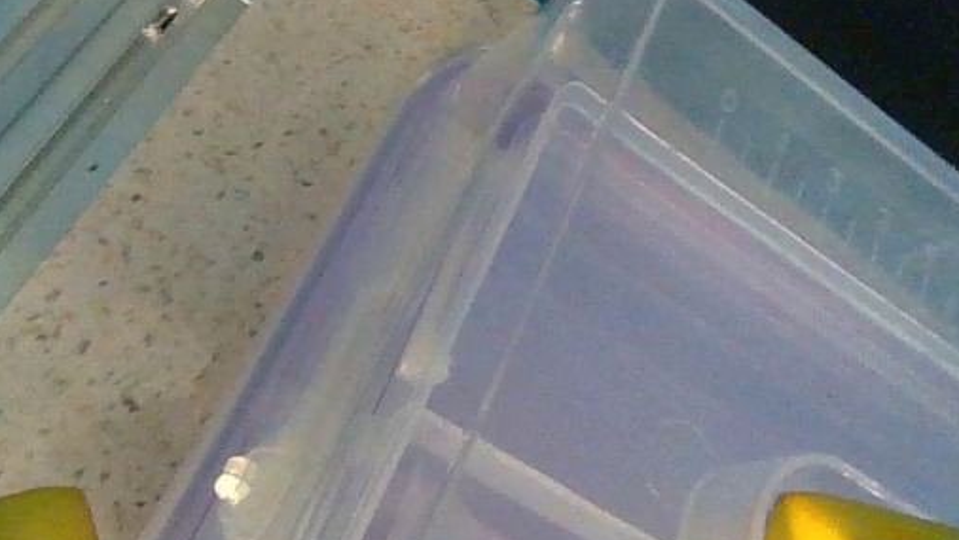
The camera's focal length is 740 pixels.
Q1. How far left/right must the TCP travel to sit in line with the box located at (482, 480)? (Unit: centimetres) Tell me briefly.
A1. 1.4 cm right or so.

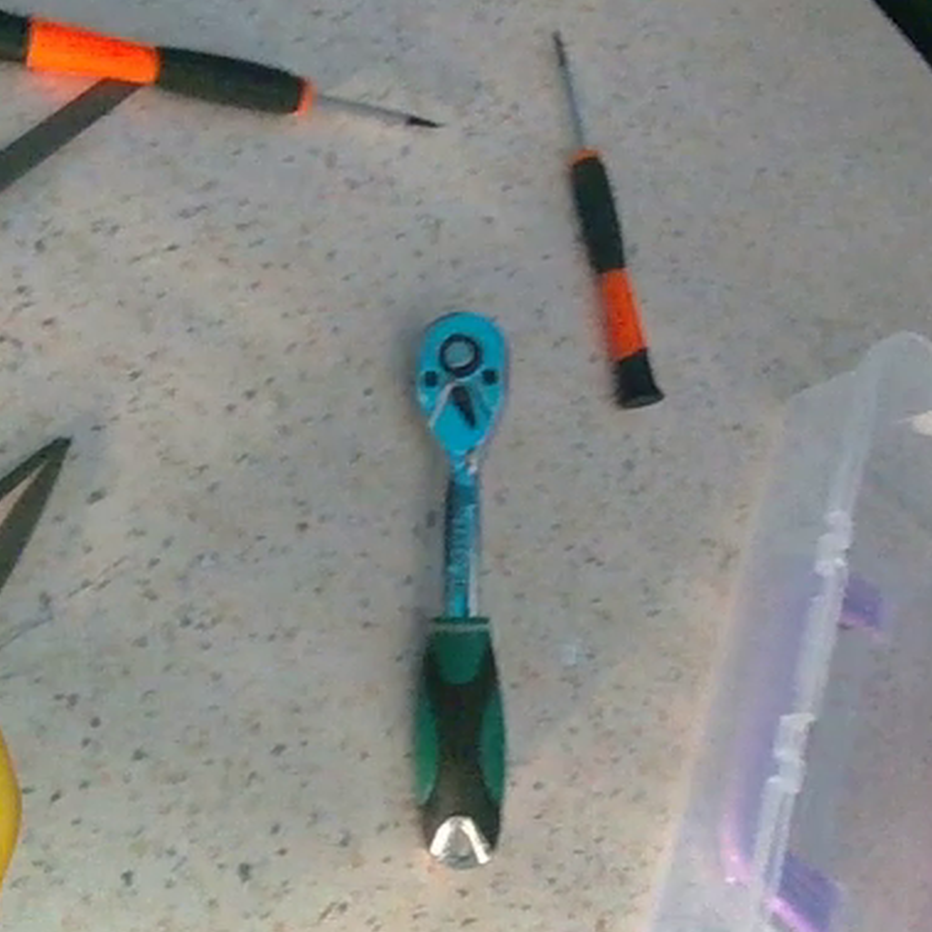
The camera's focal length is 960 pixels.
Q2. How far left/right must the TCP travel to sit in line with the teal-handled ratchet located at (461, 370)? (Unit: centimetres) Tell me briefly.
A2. 0.9 cm left or so.

